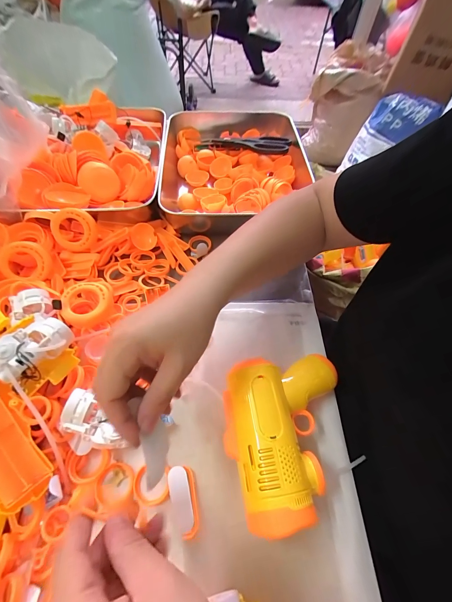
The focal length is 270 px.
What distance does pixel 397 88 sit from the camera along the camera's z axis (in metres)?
1.343

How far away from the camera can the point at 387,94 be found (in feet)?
4.503

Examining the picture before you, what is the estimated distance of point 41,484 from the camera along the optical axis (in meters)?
0.224

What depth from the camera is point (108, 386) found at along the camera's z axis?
17.8cm

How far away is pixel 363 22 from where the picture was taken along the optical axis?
157.9cm

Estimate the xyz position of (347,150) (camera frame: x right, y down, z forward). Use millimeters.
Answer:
(744, -927, 1666)

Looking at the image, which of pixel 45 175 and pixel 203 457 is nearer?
pixel 203 457

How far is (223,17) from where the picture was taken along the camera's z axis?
206.3 cm

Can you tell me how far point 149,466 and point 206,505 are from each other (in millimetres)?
101

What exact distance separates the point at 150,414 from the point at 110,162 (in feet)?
1.482

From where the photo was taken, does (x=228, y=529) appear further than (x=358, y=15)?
No

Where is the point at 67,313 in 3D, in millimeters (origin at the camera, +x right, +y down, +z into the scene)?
(-182, 15, 311)

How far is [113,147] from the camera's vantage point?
50.1cm

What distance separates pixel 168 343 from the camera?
7.37 inches

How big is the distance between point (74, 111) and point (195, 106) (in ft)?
7.669

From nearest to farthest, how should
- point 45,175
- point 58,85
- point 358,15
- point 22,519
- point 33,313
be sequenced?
point 22,519 → point 33,313 → point 45,175 → point 58,85 → point 358,15

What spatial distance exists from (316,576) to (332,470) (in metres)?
0.079

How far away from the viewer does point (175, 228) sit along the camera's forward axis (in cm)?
41.5

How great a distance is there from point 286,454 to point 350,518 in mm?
97

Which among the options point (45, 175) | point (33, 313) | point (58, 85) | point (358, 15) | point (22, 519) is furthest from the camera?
point (358, 15)

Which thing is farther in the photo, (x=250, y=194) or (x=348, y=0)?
(x=348, y=0)

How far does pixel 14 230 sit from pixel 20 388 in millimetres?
242

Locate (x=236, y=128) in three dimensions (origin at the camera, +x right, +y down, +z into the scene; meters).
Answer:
(0.021, -0.362, 0.569)
